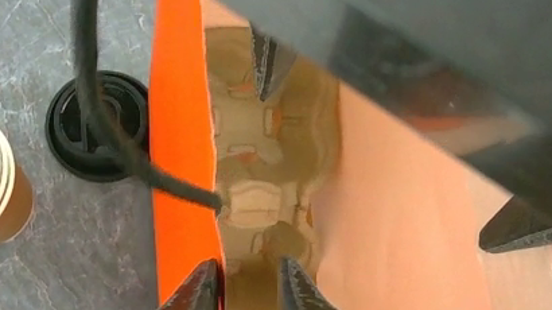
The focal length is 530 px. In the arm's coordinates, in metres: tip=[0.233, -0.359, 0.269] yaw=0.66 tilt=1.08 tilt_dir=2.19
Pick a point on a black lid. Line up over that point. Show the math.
Black lid: pixel (93, 161)
Going straight down, the gripper lands at: (230, 283)
Error right in the picture ≈ -0.104 m
Error up in the picture ≈ 0.091 m
Picture right, in the arm's axes = (cos(yaw), sin(yaw)) = (cos(0.66), sin(0.66)) = (0.790, 0.613)
Picture up, in the arm's axes = (-sin(yaw), cos(yaw)) = (-0.613, 0.790)
Move = error right × picture right + error up × picture up = -0.104 × (0.790, 0.613) + 0.091 × (-0.613, 0.790) = (-0.138, 0.008) m
New position = tip + move = (0.233, -0.359) + (-0.138, 0.008) = (0.095, -0.351) m
Length of the move = √((-0.138)² + 0.008²) = 0.138 m
Lined up already (within 0.02 m)? 0.138 ≥ 0.02, so no
